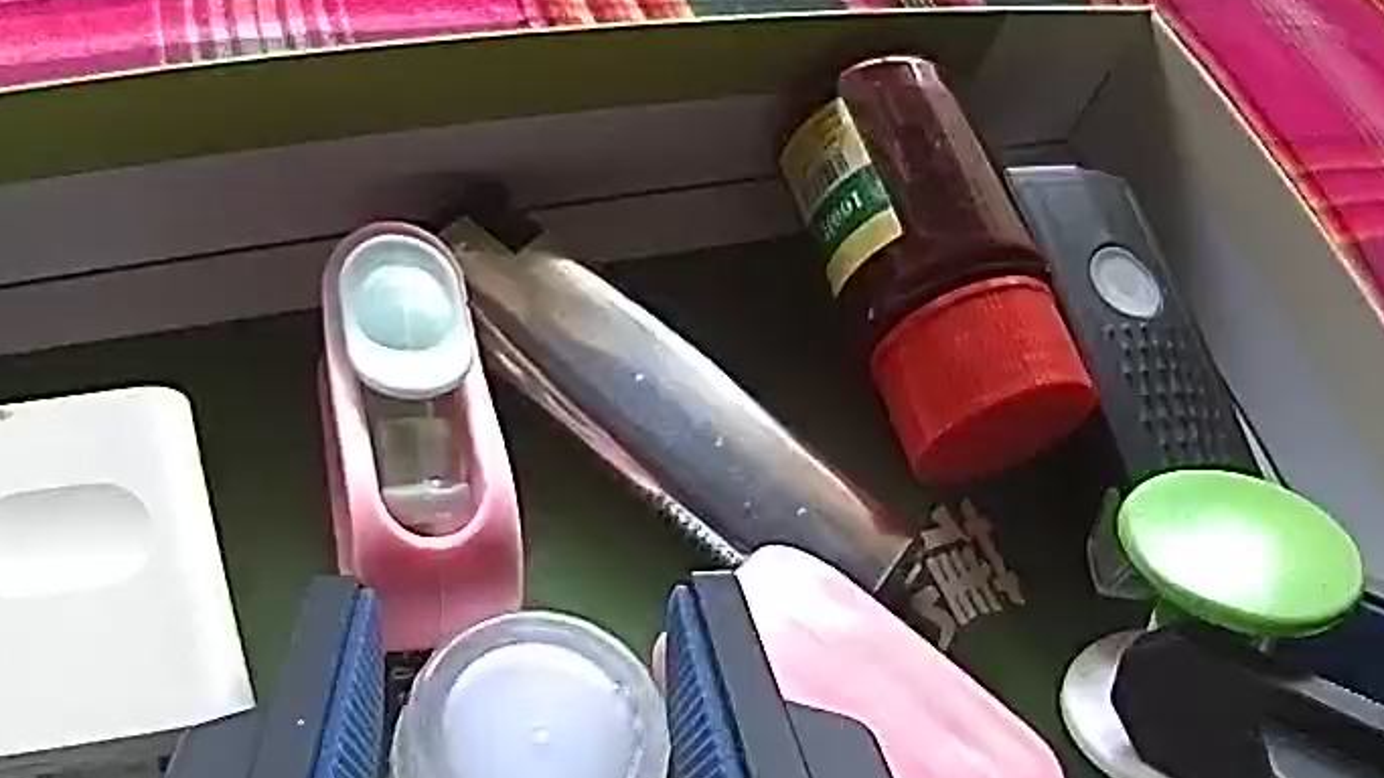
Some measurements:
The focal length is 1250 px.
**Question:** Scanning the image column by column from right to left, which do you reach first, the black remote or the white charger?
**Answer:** The black remote

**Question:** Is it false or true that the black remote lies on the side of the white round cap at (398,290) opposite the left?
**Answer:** True

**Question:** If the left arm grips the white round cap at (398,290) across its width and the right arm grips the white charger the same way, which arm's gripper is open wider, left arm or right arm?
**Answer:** Right arm

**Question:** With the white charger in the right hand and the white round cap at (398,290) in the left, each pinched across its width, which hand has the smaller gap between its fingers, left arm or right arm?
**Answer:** Left arm

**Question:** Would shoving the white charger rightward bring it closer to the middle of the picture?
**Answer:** Yes

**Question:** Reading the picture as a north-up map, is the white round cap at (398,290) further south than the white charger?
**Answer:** No

